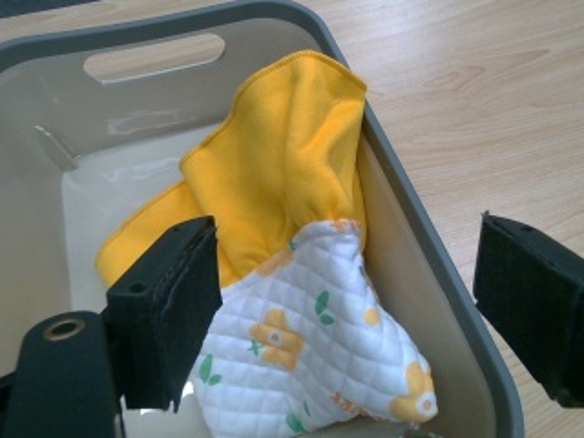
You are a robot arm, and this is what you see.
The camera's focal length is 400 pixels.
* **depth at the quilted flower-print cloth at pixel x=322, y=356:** 169 mm
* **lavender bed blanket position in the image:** No lavender bed blanket visible
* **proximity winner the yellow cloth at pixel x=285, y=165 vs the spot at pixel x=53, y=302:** The yellow cloth at pixel x=285, y=165
